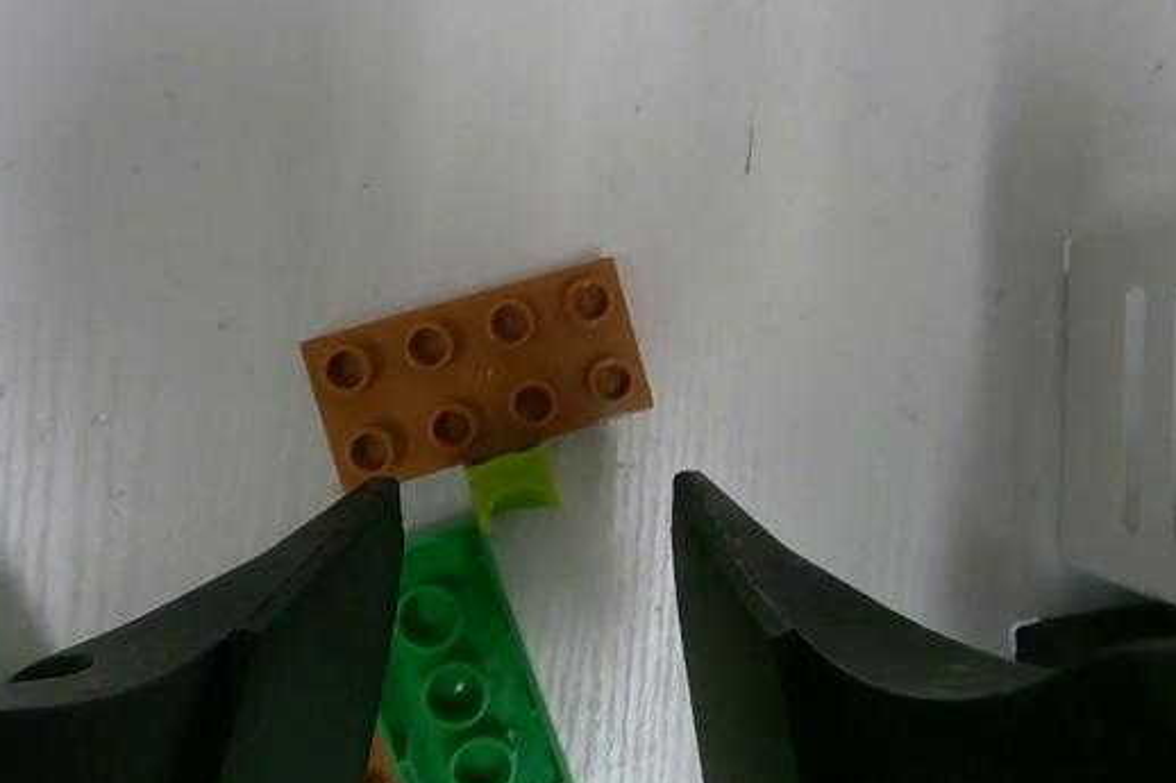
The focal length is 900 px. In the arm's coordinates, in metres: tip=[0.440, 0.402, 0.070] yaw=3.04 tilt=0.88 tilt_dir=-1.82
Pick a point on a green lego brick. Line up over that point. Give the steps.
Green lego brick: pixel (509, 482)
Going straight down, the gripper lands at: (520, 481)
Gap right in the image: about -0.002 m
Gap up in the image: about 0.000 m
Image right, in the arm's axes = (cos(yaw), sin(yaw)) = (cos(3.04), sin(3.04)) = (-0.995, 0.101)
Image up, in the arm's axes = (-sin(yaw), cos(yaw)) = (-0.101, -0.995)
Move = gap right * image right + gap up * image up = -0.002 * (-0.995, 0.101) + 0.000 * (-0.101, -0.995) = (0.002, 0.000) m
New position = tip + move = (0.440, 0.402) + (0.002, 0.000) = (0.442, 0.402) m
Distance to move = sqrt(0.002^2 + 0.000^2) = 0.002 m
Lined up already (within 0.02 m)? 0.002 < 0.02, so yes
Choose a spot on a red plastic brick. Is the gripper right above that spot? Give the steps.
Red plastic brick: pixel (489, 373)
Going straight down, the gripper lands at: (520, 481)
Gap right in the image: about -0.006 m
Gap up in the image: about 0.020 m
Image right, in the arm's axes = (cos(yaw), sin(yaw)) = (cos(3.04), sin(3.04)) = (-0.995, 0.101)
Image up, in the arm's axes = (-sin(yaw), cos(yaw)) = (-0.101, -0.995)
Move = gap right * image right + gap up * image up = -0.006 * (-0.995, 0.101) + 0.020 * (-0.101, -0.995) = (0.004, -0.021) m
New position = tip + move = (0.440, 0.402) + (0.004, -0.021) = (0.444, 0.381) m
Distance to move = sqrt(0.004^2 + (-0.021)^2) = 0.021 m
Lined up (within 0.02 m)? 0.021 >= 0.02, so no
